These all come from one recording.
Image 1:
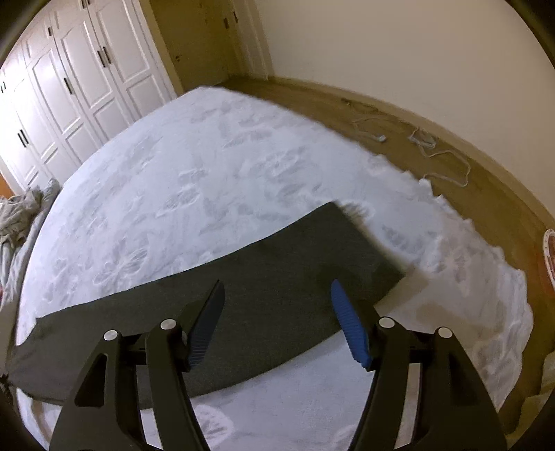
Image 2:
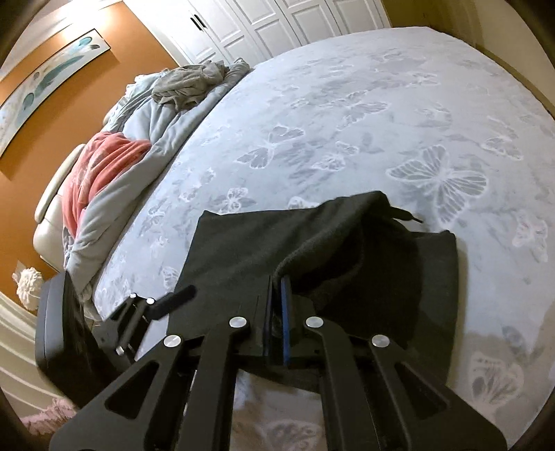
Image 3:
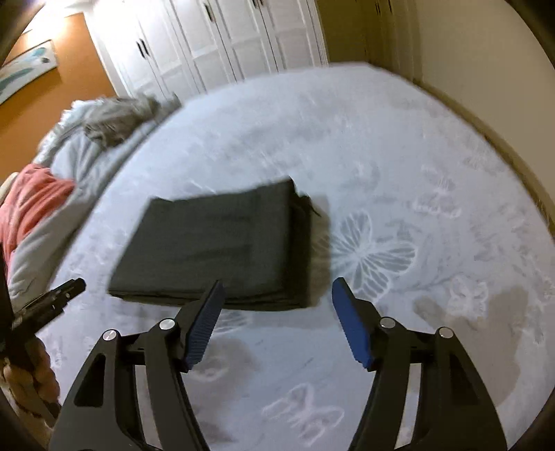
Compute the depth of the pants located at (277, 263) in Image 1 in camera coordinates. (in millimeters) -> Somewhere near 205 mm.
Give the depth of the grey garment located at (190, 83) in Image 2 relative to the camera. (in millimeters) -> Maybe 1014 mm.
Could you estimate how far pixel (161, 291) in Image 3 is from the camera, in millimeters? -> Estimated at 222 mm.
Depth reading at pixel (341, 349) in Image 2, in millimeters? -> About 61 mm from the camera.
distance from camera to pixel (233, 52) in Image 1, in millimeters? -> It's about 2821 mm away.
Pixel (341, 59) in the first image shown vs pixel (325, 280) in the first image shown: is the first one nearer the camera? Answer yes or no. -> No
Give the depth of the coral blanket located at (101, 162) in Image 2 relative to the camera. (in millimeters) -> 681 mm from the camera.
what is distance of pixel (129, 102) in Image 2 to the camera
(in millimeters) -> Approximately 1110 mm.
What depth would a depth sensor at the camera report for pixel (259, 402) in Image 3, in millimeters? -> Around 153 mm.
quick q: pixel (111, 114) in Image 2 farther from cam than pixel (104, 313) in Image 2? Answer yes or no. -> Yes
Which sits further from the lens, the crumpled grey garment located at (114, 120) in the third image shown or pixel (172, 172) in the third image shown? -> The crumpled grey garment located at (114, 120) in the third image shown is more distant.
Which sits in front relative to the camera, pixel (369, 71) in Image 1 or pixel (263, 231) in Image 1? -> Pixel (263, 231) in Image 1 is the nearer one.
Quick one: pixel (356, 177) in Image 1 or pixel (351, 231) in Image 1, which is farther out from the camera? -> Pixel (356, 177) in Image 1, by depth.
